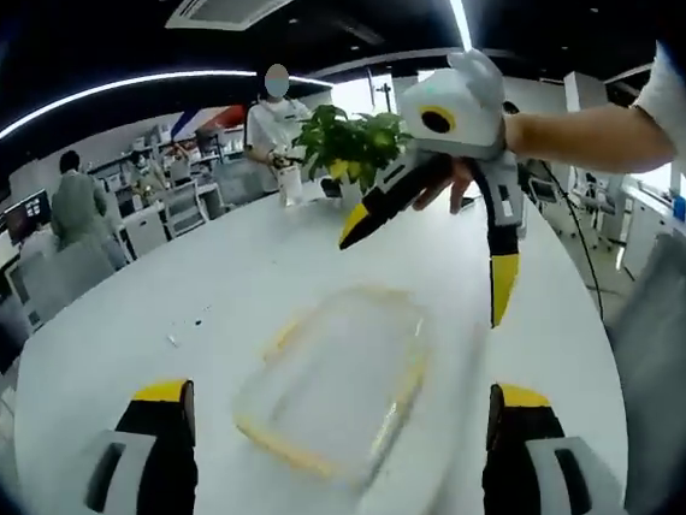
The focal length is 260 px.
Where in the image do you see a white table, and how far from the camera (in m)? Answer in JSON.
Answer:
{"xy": [203, 283], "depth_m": 0.466}

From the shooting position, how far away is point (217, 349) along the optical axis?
294 millimetres

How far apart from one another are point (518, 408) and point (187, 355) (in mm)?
362

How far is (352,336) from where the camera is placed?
11.77 inches

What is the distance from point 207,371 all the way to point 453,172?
349 mm

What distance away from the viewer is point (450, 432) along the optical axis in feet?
0.546

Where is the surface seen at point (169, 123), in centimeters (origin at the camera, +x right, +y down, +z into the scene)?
(-398.7, -313.6, 424.7)

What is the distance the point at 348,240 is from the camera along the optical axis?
0.824ft

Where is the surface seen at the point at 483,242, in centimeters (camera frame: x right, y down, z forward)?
(30.2, -3.5, 49.1)

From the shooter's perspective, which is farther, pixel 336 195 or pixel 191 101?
pixel 191 101

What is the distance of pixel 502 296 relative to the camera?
147 millimetres

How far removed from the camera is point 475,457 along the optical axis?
0.137 m

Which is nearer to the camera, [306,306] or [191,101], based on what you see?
[306,306]

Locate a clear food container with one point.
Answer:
(336, 385)

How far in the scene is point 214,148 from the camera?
3815mm

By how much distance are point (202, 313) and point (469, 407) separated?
401 mm

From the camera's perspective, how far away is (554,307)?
0.273 m

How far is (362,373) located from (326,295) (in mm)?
160
